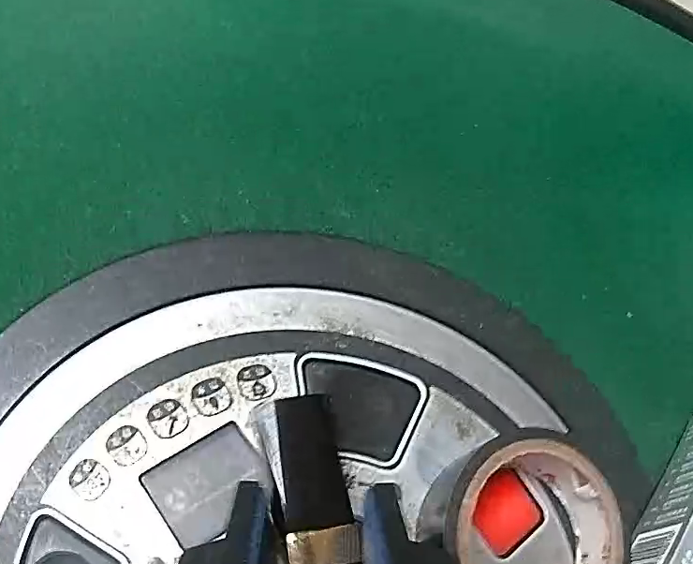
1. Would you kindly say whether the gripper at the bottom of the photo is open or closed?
The gripper's fingers are open, with a gap between them.
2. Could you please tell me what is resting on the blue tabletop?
The surface is actually green, and a round grey and silver device with a panel of icons is resting on it.
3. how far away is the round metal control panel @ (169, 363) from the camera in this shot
Its depth is about 0.150m.
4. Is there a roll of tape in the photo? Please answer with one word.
Yes
